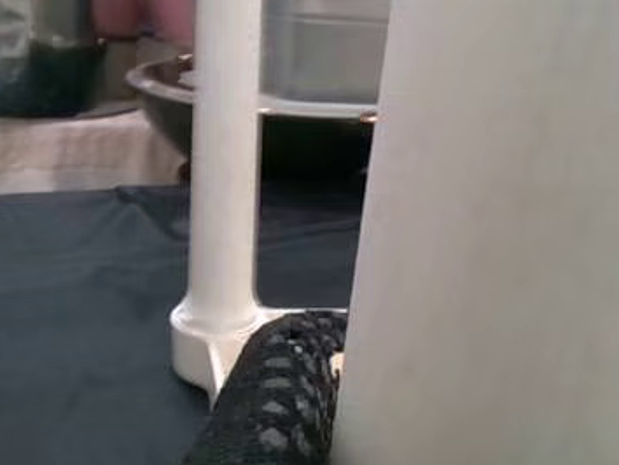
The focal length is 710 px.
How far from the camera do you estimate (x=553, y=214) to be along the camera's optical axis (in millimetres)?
54

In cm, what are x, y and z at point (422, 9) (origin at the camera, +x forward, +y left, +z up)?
(6.0, -1.0, 1.8)

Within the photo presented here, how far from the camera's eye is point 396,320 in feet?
0.199

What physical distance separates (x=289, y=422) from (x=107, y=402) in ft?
1.115

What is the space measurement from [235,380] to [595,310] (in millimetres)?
40

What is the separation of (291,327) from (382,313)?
2.4cm

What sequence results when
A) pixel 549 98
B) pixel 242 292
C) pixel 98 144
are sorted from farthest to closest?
1. pixel 98 144
2. pixel 242 292
3. pixel 549 98

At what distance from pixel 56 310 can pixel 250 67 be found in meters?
0.221

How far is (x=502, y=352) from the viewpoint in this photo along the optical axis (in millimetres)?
56

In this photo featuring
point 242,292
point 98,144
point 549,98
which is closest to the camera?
point 549,98

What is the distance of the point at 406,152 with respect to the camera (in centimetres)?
6.0

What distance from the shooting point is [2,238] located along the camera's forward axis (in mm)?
576

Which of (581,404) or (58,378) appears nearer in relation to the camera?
(581,404)

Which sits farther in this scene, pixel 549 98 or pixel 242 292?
pixel 242 292

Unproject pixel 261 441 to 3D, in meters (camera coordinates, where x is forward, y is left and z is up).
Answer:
(0.065, 0.004, -0.019)

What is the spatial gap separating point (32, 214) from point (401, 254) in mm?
618

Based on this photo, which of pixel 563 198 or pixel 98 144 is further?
pixel 98 144

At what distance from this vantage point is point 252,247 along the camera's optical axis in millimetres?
386

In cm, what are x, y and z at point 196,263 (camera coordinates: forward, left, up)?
(38.7, 5.9, -1.7)

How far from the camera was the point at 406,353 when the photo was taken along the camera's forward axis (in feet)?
0.197

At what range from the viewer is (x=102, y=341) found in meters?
0.441

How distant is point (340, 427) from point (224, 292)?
1.046ft

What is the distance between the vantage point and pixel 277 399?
2.77 inches
